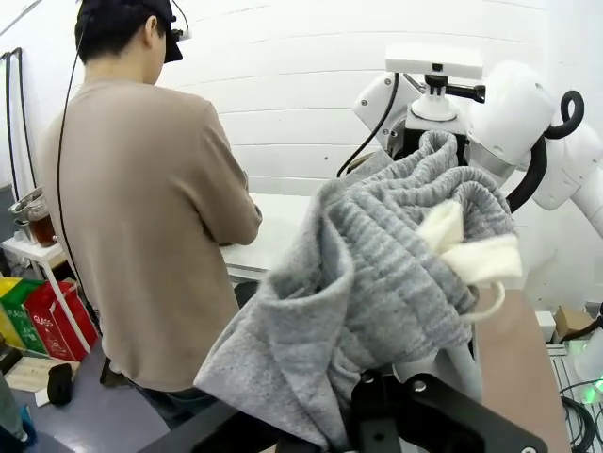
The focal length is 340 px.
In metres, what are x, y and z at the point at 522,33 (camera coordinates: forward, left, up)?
(1.238, -1.117, 0.988)

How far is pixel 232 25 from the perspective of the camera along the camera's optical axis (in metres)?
1.579

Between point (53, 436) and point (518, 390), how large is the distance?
2.033 meters

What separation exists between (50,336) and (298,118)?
75.73 inches

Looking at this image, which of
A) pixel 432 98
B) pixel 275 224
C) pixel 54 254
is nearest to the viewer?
pixel 432 98

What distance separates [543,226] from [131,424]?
2.348 m

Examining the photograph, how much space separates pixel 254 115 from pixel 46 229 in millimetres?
1325

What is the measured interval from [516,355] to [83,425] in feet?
6.253

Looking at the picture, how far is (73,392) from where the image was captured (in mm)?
1496

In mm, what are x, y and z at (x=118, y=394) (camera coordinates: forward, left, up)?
(1499, 973, -873)

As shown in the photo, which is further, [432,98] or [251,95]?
[251,95]

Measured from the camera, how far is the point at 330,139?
5.610ft

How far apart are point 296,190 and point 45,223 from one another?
4.685ft

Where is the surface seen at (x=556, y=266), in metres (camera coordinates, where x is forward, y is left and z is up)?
(1.556, -1.472, -0.206)

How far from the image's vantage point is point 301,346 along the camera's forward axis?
0.296 ft

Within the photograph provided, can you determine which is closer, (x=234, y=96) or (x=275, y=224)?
(x=275, y=224)

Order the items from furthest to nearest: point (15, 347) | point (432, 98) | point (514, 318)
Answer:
1. point (15, 347)
2. point (514, 318)
3. point (432, 98)

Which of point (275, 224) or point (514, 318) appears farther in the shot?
point (275, 224)

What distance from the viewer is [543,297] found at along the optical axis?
1652mm

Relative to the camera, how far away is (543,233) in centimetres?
151.3

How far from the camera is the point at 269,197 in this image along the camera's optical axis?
1.478 metres

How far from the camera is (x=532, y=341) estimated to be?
2.069 feet

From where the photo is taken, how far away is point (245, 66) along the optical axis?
1.661 meters
